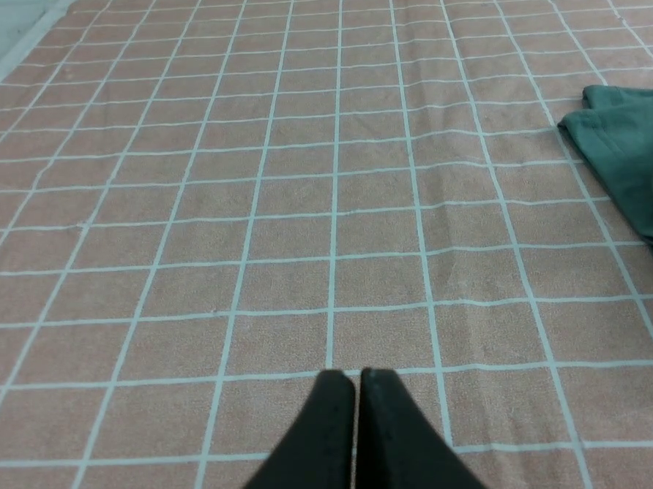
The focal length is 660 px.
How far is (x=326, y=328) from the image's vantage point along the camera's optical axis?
0.304 m

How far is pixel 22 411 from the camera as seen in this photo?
27.9 centimetres

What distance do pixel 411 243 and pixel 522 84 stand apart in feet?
0.655

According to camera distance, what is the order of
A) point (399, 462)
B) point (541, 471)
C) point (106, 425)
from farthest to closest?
point (106, 425) > point (541, 471) > point (399, 462)

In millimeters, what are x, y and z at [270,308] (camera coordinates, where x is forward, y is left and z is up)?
(317, 27, -31)

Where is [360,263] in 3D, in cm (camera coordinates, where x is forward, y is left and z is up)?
(33.8, -1.7, -1.0)

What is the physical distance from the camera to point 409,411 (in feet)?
0.320

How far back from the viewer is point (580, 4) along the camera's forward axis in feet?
1.927

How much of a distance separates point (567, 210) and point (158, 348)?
0.739 ft

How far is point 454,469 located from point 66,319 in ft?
0.913

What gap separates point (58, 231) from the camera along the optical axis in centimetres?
37.8

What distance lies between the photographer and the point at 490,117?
44.4cm

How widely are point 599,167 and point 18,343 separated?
32.0 cm

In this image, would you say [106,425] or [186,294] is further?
[186,294]

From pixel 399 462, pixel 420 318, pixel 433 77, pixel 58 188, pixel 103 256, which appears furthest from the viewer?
pixel 433 77

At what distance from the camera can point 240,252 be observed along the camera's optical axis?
35.3 centimetres

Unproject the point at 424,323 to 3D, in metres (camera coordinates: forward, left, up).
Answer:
(0.301, -0.045, -0.036)

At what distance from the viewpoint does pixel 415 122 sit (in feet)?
1.463

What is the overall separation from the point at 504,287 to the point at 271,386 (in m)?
0.121

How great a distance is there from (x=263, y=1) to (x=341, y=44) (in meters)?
0.136

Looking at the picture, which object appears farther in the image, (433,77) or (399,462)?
(433,77)

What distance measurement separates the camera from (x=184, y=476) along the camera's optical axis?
25.0cm

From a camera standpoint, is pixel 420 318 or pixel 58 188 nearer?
pixel 420 318
